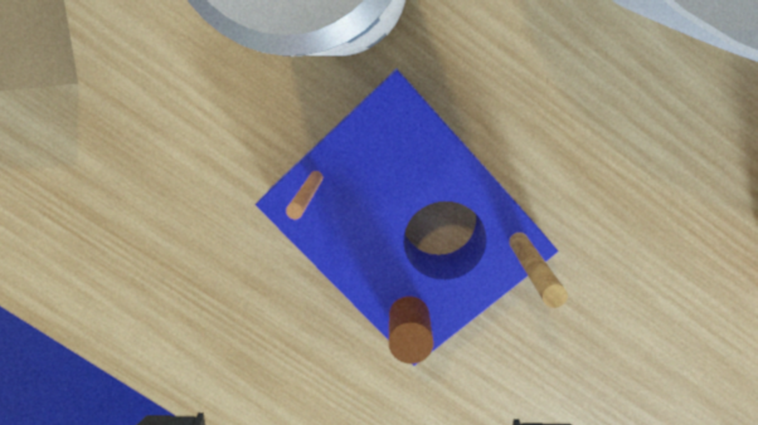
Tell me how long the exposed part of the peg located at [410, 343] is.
About 2.6 cm

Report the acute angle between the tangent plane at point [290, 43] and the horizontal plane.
About 45 degrees

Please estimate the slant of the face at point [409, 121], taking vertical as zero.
About 90 degrees

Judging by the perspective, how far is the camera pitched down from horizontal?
About 76 degrees

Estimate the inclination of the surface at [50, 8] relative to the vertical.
About 0 degrees

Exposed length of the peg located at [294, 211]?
About 5.4 cm

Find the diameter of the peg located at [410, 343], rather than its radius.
About 1.7 cm

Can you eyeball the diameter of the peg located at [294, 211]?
About 0.5 cm

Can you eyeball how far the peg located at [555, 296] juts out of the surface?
About 5.6 cm

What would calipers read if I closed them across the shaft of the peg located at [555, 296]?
About 0.7 cm

